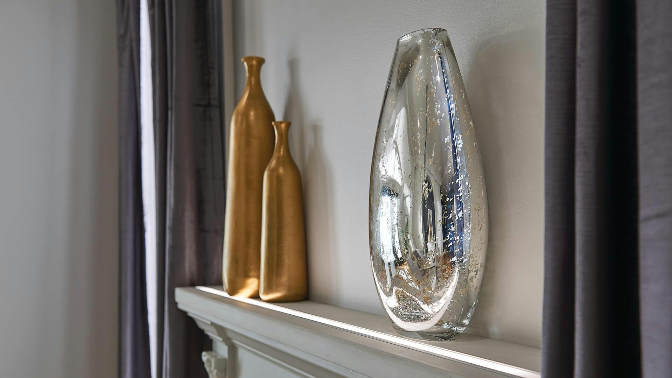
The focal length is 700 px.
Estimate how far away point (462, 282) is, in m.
0.749
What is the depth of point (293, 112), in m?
1.217
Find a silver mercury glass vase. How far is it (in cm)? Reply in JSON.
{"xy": [428, 193], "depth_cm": 75.6}
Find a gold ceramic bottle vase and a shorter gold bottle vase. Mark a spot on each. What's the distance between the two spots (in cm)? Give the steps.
Gold ceramic bottle vase: pixel (246, 186), depth ≈ 115.3 cm
Shorter gold bottle vase: pixel (282, 226), depth ≈ 108.6 cm
Offset across the image ≈ 9.0 cm
Depth offset = 115.3 − 108.6 = 6.7 cm
Straight-line distance = √(offset across the image² + depth offset²) = √(9.0² + 6.7²) = 11.2 cm
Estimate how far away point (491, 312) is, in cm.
78.8
